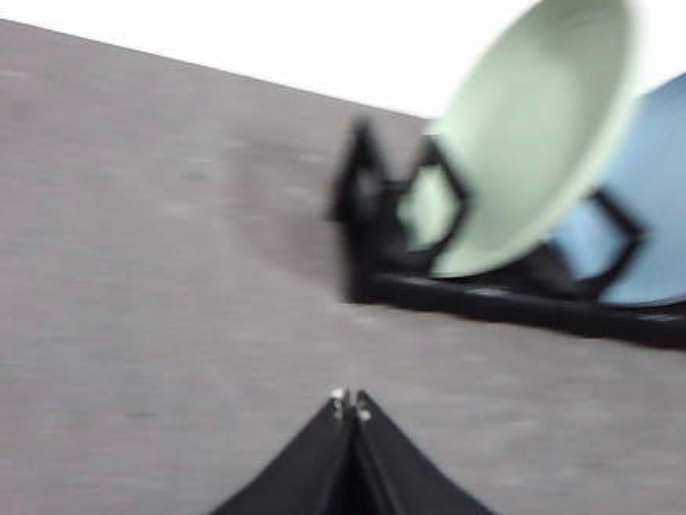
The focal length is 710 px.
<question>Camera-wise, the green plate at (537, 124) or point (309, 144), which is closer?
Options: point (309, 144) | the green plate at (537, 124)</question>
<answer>the green plate at (537, 124)</answer>
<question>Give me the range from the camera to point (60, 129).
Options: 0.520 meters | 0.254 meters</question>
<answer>0.520 meters</answer>
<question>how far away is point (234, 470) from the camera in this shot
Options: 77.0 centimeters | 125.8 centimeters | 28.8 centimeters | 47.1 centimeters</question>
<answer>28.8 centimeters</answer>
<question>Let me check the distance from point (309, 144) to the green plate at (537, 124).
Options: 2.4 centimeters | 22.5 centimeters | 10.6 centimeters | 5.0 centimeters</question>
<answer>22.5 centimeters</answer>
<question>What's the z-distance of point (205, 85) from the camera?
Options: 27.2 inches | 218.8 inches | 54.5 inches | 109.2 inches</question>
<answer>27.2 inches</answer>
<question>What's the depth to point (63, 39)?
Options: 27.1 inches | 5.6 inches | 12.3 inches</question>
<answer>27.1 inches</answer>
